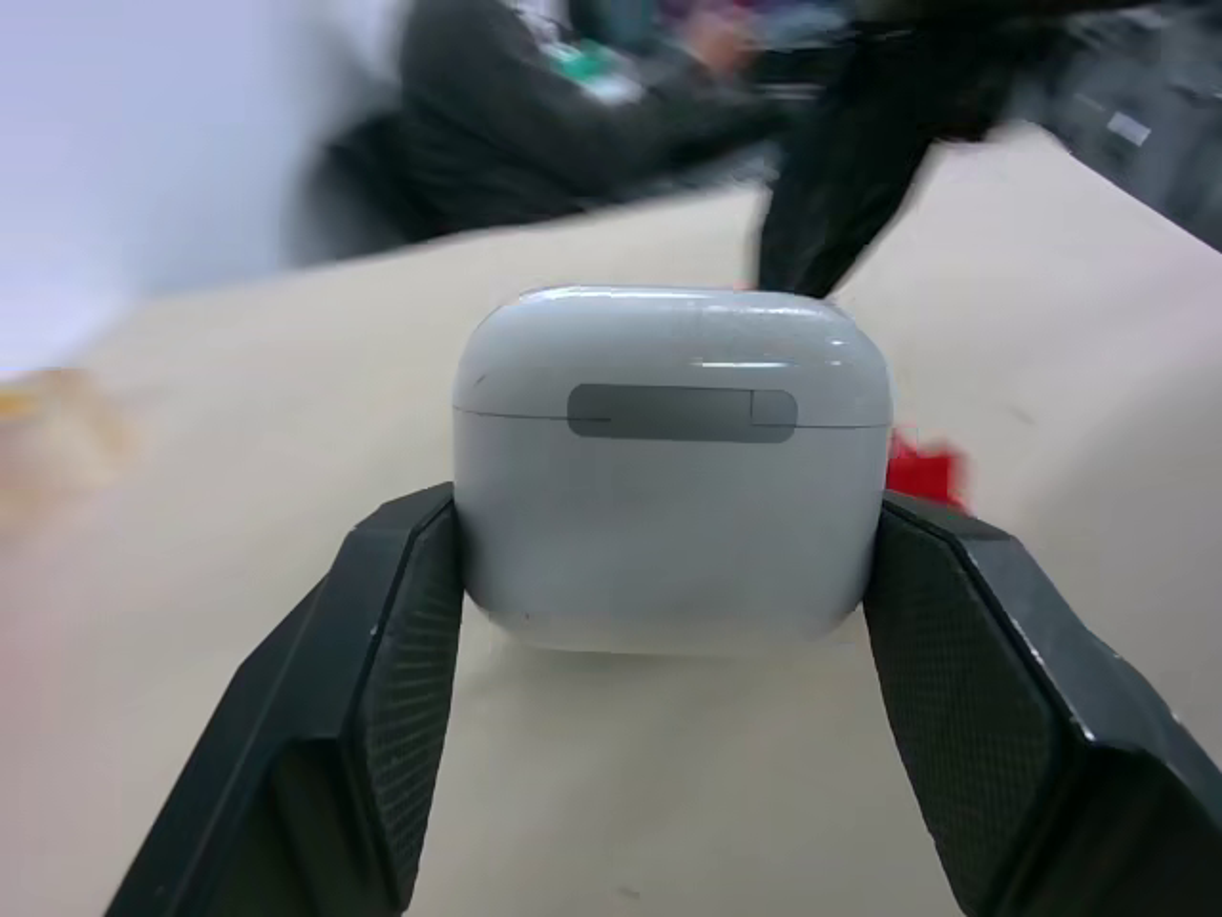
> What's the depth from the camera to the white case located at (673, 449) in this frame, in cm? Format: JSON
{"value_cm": 8.7}
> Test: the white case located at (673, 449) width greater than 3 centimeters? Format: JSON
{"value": true}
